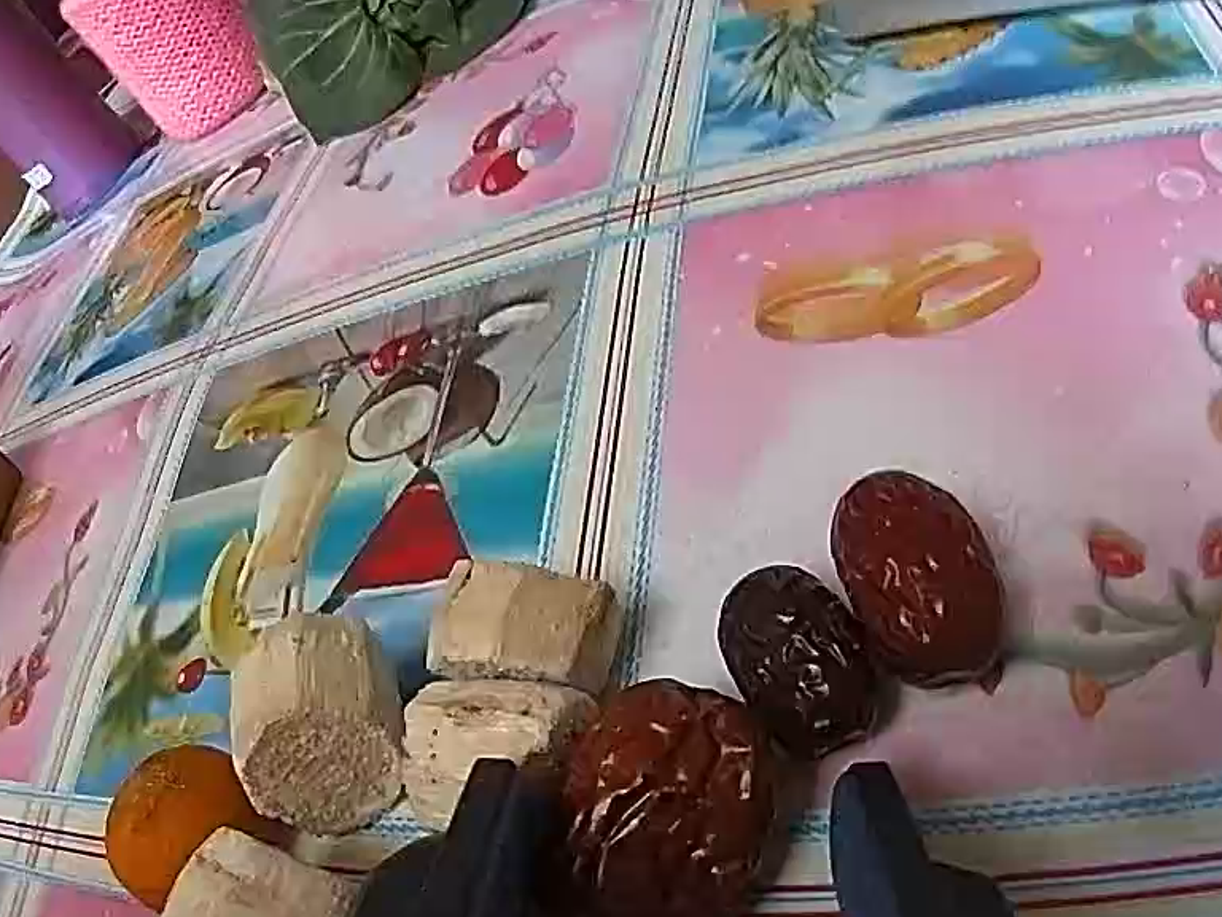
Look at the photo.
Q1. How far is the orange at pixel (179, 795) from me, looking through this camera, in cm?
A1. approx. 14.6 cm

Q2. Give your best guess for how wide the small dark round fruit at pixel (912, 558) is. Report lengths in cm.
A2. approx. 1.9 cm

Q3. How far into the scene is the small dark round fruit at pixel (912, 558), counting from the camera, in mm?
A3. approx. 125 mm

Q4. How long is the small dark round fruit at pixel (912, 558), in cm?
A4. approx. 3.1 cm

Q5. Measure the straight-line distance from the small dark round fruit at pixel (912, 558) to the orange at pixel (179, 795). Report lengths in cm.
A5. approx. 12.4 cm

